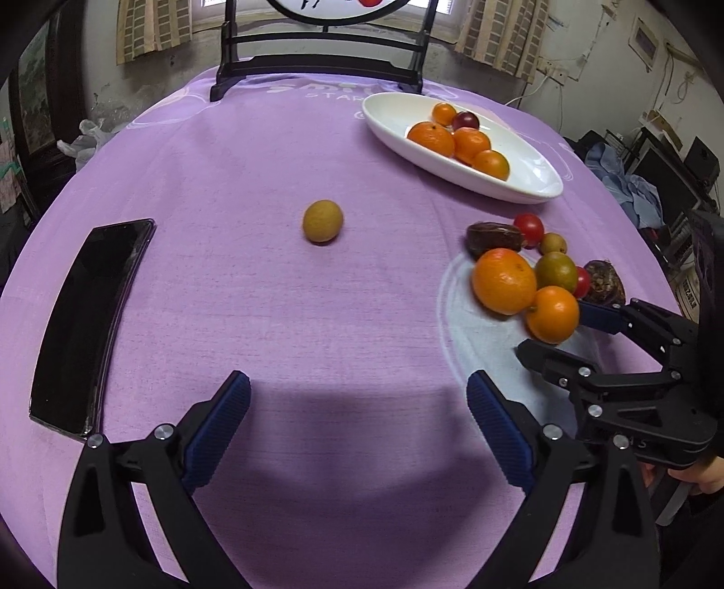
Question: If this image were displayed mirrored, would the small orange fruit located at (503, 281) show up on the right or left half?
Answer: Left.

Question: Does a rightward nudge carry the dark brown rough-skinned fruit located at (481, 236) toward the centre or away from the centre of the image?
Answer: Away from the centre.

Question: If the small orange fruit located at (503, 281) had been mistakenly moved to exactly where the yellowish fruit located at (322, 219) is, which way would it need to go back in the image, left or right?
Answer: Right.

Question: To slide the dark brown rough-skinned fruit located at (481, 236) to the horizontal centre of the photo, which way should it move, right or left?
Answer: Left.

